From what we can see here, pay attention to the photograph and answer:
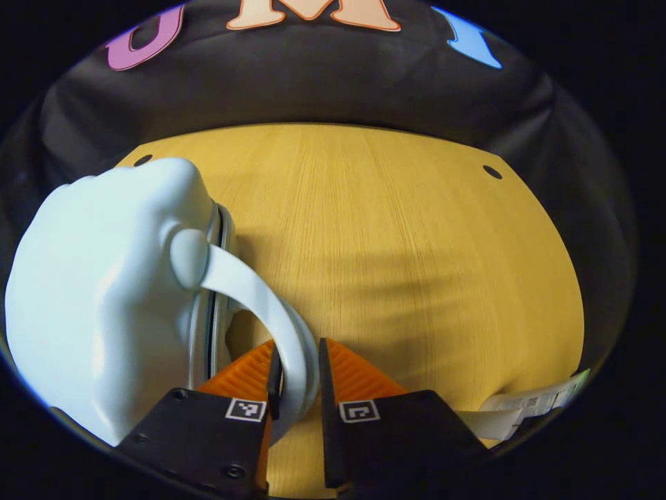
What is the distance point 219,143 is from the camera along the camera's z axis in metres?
0.391

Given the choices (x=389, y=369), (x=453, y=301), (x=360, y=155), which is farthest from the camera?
(x=360, y=155)

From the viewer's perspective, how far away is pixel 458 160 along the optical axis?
0.458 meters

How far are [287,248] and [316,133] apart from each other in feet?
1.134

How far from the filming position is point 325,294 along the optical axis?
22.3 cm

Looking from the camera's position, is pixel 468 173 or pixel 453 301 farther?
pixel 468 173

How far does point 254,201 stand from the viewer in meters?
0.287

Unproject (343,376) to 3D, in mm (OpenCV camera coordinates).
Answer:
(7, 67, 89)

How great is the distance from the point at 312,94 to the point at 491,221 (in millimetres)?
481

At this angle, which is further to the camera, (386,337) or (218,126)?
(218,126)

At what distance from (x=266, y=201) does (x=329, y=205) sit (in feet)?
0.285

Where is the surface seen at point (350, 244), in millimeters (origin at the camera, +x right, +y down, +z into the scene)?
(21, -7, 262)

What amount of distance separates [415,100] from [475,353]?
58.7cm

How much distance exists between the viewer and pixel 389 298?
22.8 cm

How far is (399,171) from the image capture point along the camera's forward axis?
37.0 centimetres

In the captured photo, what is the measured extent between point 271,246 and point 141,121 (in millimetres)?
605

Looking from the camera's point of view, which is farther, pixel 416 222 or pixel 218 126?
pixel 218 126

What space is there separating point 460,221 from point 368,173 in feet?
0.579

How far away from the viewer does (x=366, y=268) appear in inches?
9.66

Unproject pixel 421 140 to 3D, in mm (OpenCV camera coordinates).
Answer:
(240, -320, 483)

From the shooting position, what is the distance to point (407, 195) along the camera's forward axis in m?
0.331

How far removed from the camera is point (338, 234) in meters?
0.268

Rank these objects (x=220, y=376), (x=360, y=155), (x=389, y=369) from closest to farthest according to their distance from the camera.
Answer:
1. (x=220, y=376)
2. (x=389, y=369)
3. (x=360, y=155)
